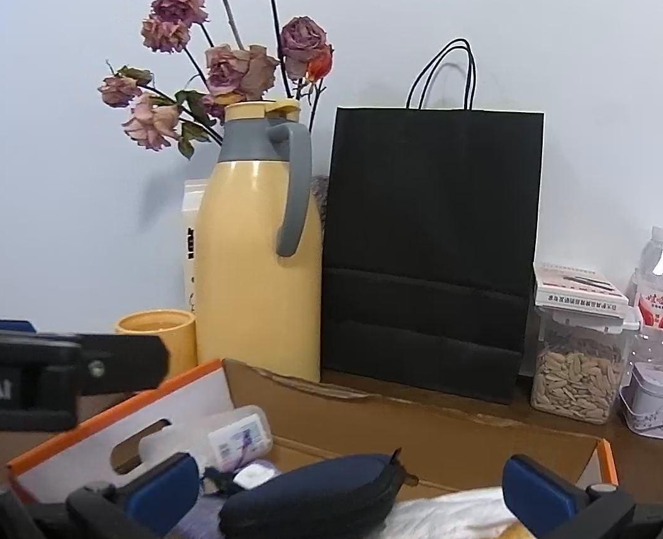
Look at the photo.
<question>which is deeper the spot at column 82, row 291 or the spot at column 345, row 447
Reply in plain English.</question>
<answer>As for the spot at column 82, row 291 and the spot at column 345, row 447, the farther away is the spot at column 82, row 291.</answer>
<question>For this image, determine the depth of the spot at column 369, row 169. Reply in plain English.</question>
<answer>The spot at column 369, row 169 sits 21.7 inches from the camera.</answer>
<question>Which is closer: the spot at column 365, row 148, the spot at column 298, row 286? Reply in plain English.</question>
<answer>In the depth comparison of the spot at column 365, row 148 and the spot at column 298, row 286, the closer one is the spot at column 298, row 286.</answer>
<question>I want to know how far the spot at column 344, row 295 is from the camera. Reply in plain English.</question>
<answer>From the lens, the spot at column 344, row 295 is about 22.6 inches away.</answer>
